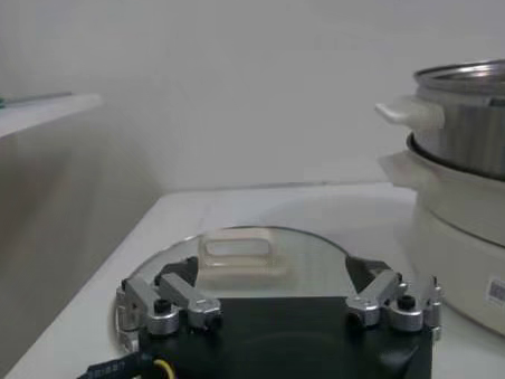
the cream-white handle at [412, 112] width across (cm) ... 5.4
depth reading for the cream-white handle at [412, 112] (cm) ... 32.4
